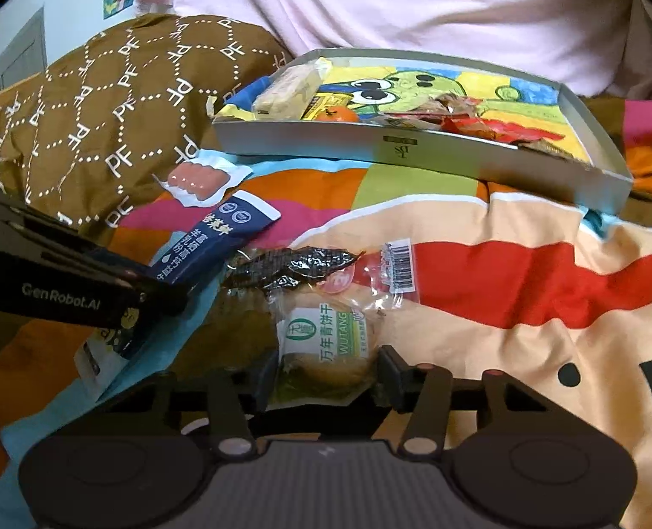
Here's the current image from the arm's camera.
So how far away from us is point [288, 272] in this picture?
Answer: 194 mm
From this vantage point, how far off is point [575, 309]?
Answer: 144 mm
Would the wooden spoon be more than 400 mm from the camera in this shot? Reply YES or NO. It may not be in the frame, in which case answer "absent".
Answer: absent
